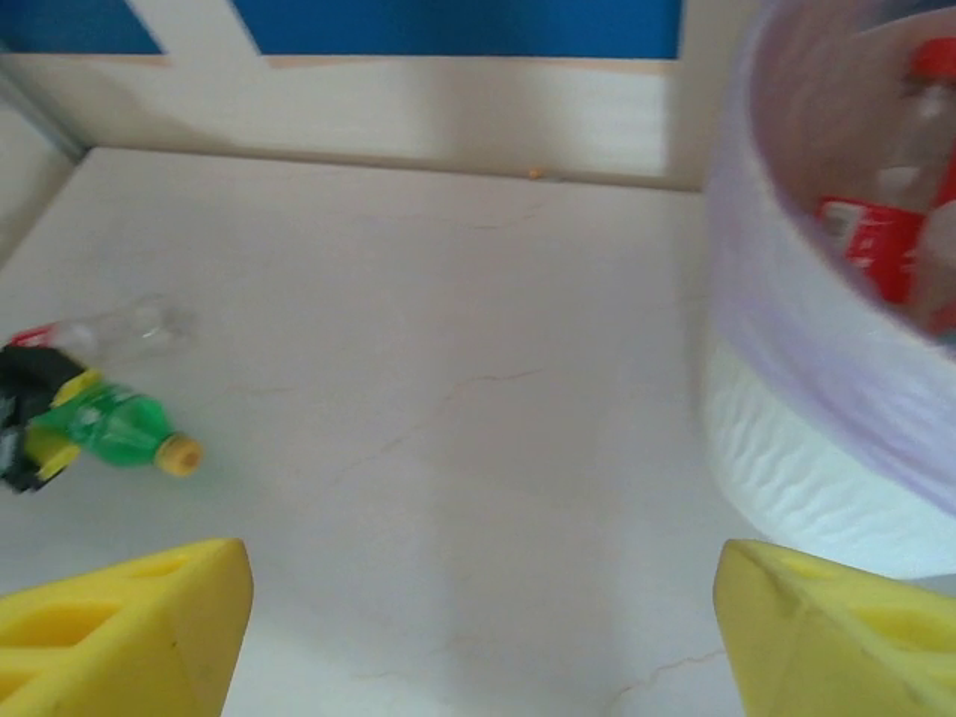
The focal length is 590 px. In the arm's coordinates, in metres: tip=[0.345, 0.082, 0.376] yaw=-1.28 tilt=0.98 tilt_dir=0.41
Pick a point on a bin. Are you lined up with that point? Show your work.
Bin: at (792, 441)
Where the gripper would land if it went straight down: (572, 653)
Error right in the image: about 0.112 m
Error up in the image: about 0.079 m
Image right, in the arm's axes = (cos(yaw), sin(yaw)) = (cos(-1.28), sin(-1.28)) = (0.287, -0.958)
Image up, in the arm's axes = (-sin(yaw), cos(yaw)) = (0.958, 0.287)
Move = error right * image right + error up * image up = 0.112 * (0.287, -0.958) + 0.079 * (0.958, 0.287) = (0.108, -0.085) m
Goal = tip + move = (0.345, 0.082) + (0.108, -0.085) = (0.453, -0.003) m
Length of the move = sqrt(0.108^2 + (-0.085)^2) = 0.137 m
Lined up (within 0.02 m)? 0.137 >= 0.02, so no
